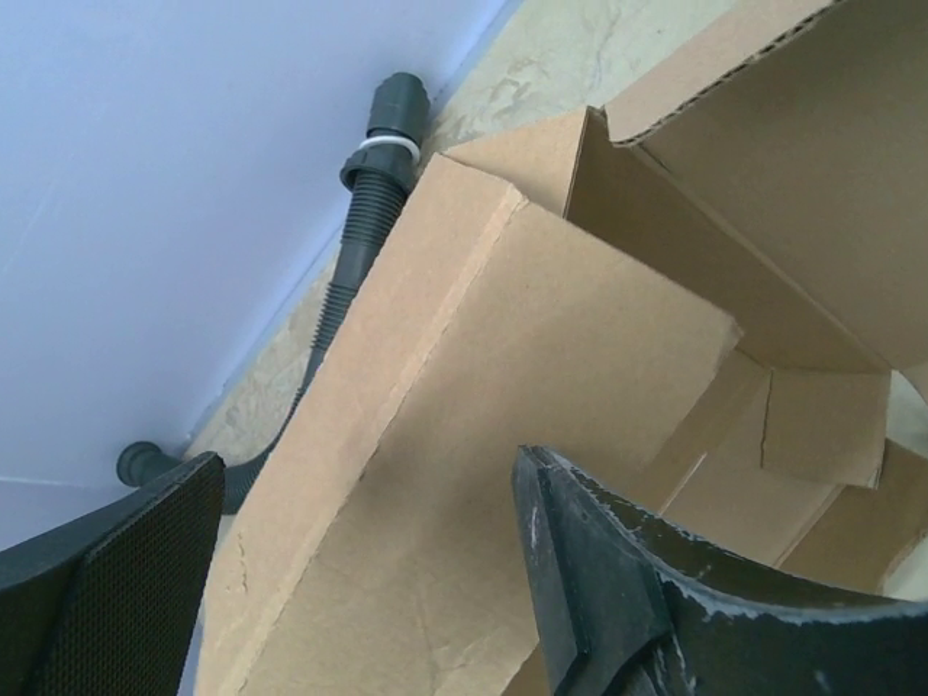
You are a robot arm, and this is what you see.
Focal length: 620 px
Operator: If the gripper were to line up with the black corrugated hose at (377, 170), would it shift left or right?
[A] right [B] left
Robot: [B] left
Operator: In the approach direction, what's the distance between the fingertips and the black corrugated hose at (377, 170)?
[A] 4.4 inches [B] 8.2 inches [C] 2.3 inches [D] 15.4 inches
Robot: [D] 15.4 inches
